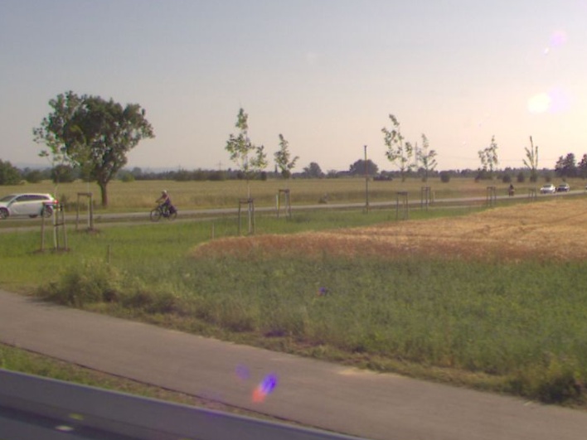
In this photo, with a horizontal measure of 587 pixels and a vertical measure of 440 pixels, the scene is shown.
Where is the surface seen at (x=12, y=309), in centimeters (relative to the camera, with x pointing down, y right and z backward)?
(189, -613, -1906)

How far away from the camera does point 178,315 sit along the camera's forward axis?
1844 centimetres

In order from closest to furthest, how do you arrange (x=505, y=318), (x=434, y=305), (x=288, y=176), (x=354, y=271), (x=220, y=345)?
(x=220, y=345)
(x=505, y=318)
(x=434, y=305)
(x=354, y=271)
(x=288, y=176)

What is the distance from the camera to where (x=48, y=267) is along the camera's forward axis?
25611 mm

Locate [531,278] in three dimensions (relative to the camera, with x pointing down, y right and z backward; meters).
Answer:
(1.51, 6.29, -20.94)

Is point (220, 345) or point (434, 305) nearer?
point (220, 345)

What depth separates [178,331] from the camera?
17227 millimetres

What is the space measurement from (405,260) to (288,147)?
2463cm

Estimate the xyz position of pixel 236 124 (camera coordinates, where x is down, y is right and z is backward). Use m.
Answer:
(-4.21, -2.48, -37.75)

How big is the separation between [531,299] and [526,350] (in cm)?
553

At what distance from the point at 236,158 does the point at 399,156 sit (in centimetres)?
1620

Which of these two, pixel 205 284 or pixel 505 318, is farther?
pixel 205 284

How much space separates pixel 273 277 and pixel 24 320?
22.7 feet

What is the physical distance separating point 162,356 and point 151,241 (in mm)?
20446

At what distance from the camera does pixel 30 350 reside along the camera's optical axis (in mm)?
15347

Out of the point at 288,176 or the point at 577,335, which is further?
the point at 288,176

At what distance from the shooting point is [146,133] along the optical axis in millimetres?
74068

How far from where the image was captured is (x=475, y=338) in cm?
1488

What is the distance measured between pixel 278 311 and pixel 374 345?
317cm

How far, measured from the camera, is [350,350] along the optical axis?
50.4 ft

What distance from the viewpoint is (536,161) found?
74.8m

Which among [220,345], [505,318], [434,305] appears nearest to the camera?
[220,345]

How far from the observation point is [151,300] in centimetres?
1976
